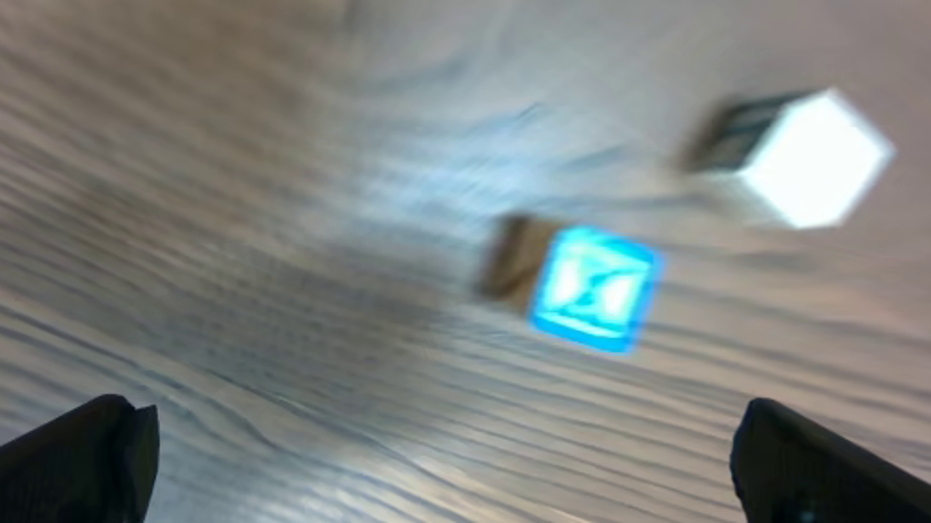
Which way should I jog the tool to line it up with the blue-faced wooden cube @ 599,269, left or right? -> right
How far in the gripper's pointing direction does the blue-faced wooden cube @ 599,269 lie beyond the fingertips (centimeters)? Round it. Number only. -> 7
